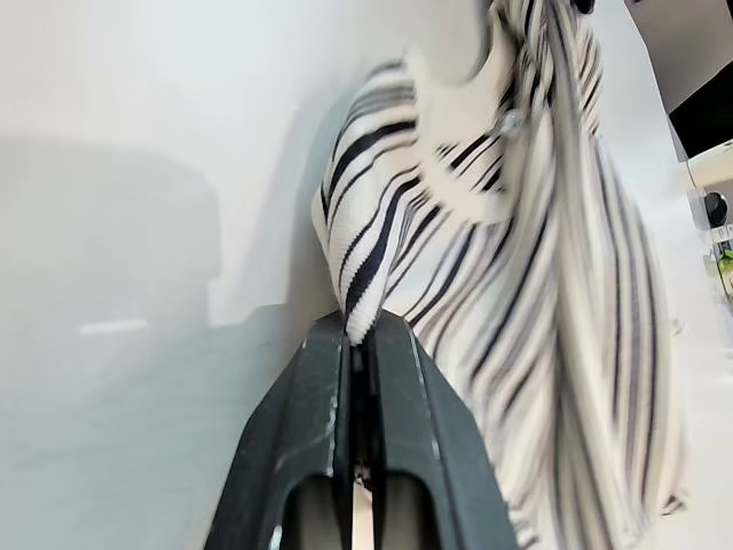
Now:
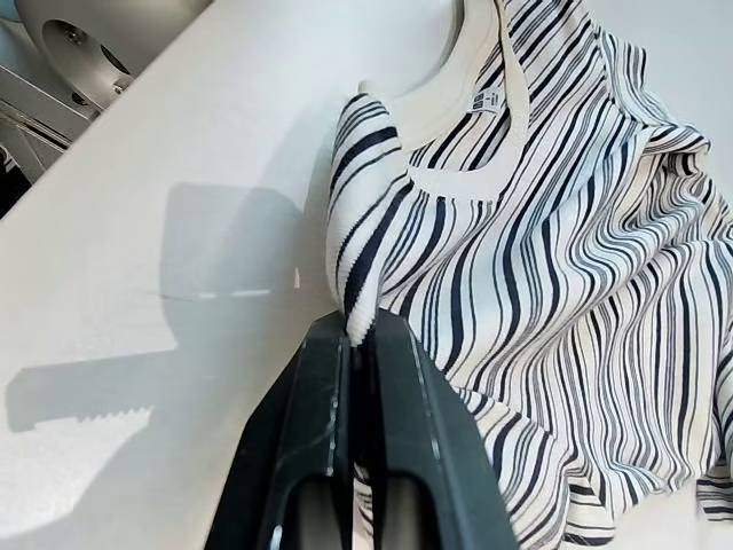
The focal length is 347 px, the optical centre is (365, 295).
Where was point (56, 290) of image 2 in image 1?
out of view
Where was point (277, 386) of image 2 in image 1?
on the gripper
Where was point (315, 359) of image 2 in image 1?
on the gripper
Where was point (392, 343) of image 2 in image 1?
on the gripper
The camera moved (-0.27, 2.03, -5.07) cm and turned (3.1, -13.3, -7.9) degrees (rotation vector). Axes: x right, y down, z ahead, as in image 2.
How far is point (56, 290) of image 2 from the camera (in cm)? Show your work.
Match in image 1: out of view, so can't triangulate
Depth ≈ 9.7 cm
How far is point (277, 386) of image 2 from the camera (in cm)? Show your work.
Match in image 1: it moves with the camera, so can't triangulate
Depth ≈ 6.6 cm
